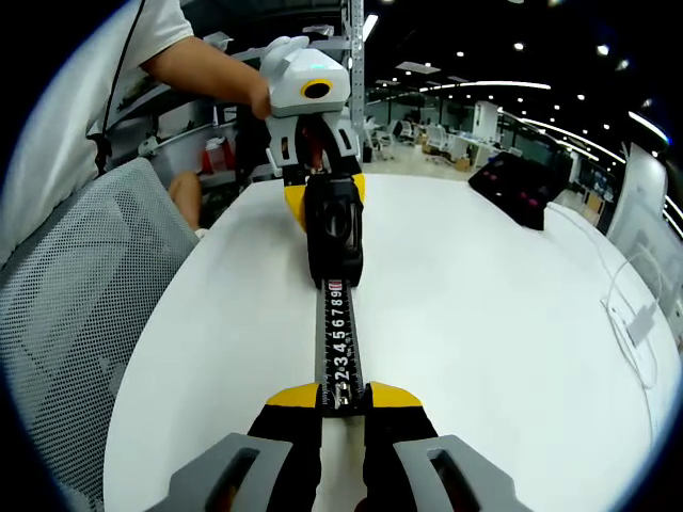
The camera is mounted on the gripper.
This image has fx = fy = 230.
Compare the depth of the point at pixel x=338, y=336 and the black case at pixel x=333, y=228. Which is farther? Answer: The black case.
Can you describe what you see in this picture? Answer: Your yellow-tipped gripper holds the end of a black tape measure pulled out over a white table, while a person holds a second gripper at the other end, with an office in the background.
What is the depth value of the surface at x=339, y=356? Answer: About 127 millimetres.
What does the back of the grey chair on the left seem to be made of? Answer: Mesh fabric
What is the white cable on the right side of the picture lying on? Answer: The white table
